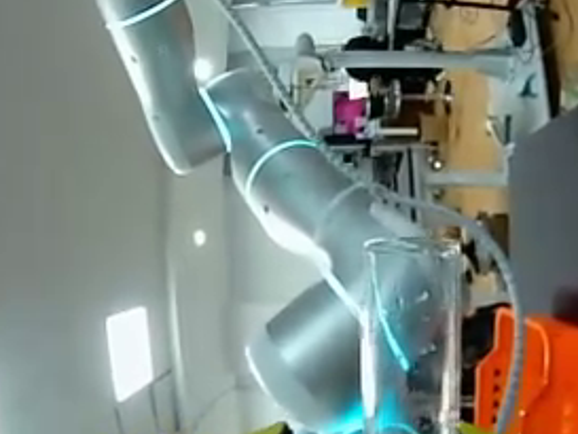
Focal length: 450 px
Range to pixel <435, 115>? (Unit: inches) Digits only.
170.0
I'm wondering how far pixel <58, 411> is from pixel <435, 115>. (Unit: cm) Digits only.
412.2
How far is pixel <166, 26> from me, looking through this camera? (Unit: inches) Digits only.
19.4
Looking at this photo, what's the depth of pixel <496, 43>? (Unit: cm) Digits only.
221.5
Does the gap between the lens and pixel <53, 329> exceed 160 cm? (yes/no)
Yes
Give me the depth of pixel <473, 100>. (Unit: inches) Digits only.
129.0
